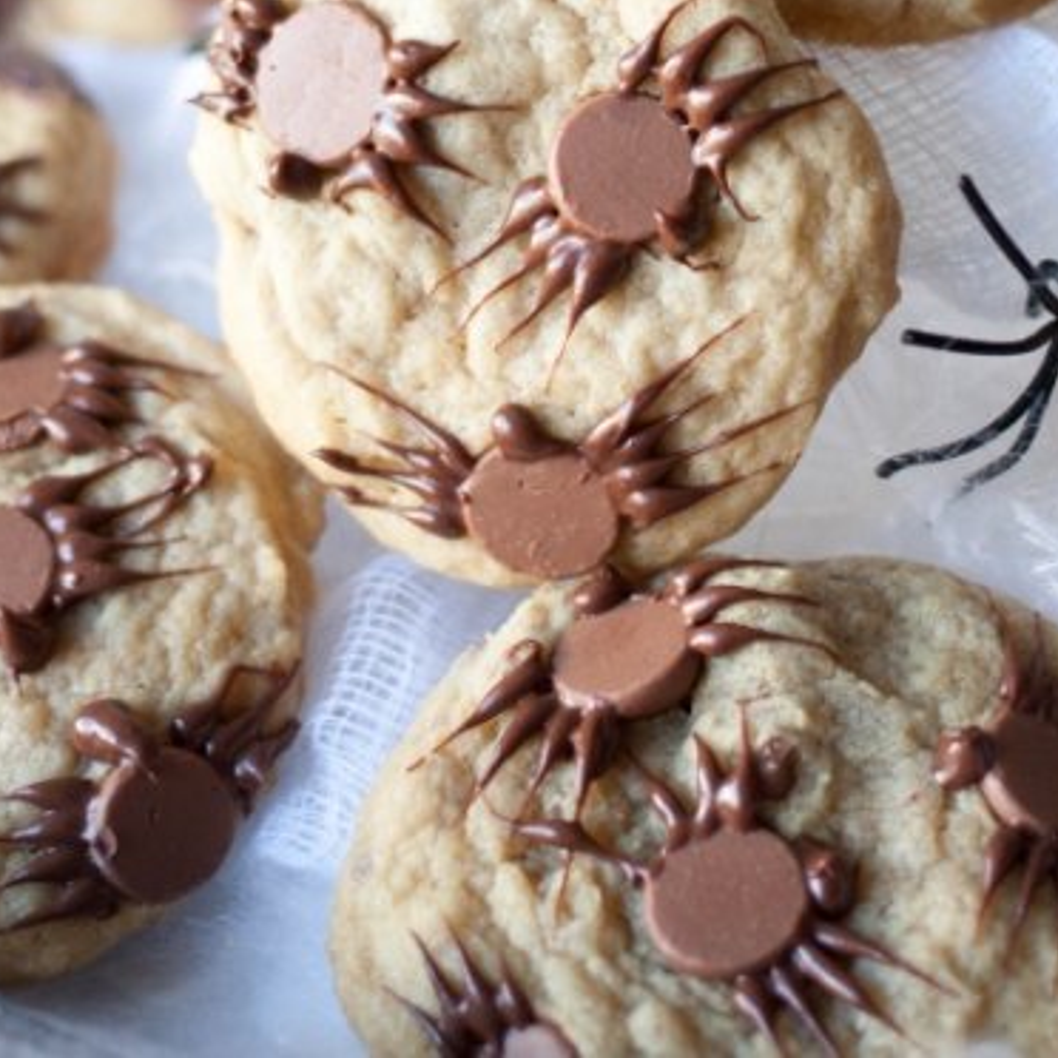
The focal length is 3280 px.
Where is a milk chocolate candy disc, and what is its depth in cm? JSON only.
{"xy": [726, 902], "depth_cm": 29.9}
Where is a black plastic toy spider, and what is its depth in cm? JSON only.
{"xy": [1056, 297], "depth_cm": 32.6}
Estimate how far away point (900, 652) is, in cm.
31.9
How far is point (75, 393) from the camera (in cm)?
34.4
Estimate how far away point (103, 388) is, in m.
0.345
